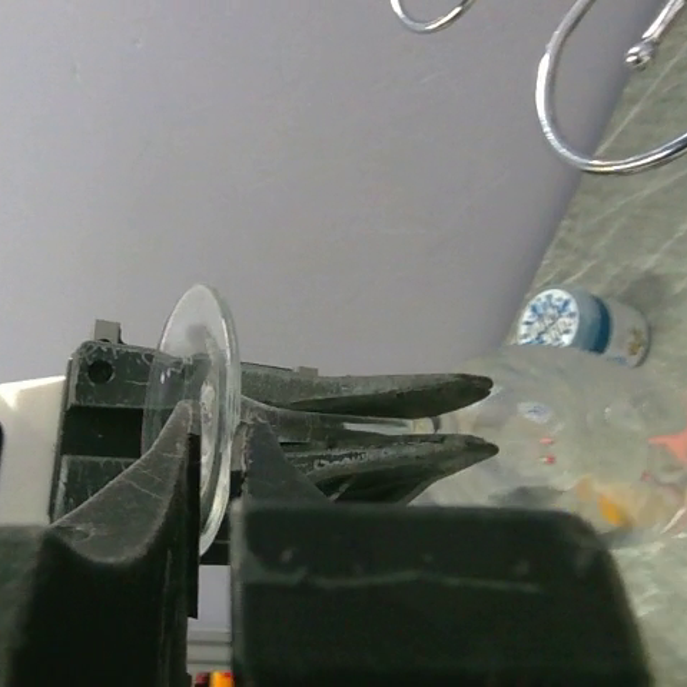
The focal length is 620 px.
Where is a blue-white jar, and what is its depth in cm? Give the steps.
Pixel: (581, 321)
Edges: (580, 349), (591, 294)
Size in the image = sqrt((591 - 580)**2 + (349 - 294)**2) = 56 px
Physical size ~ 4.4 cm
Depth = focal length * physical size / size in the image = 620 * 4.4 / 56 = 48.7 cm
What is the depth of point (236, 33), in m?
0.489
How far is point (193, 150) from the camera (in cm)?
51.8
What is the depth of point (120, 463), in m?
0.193
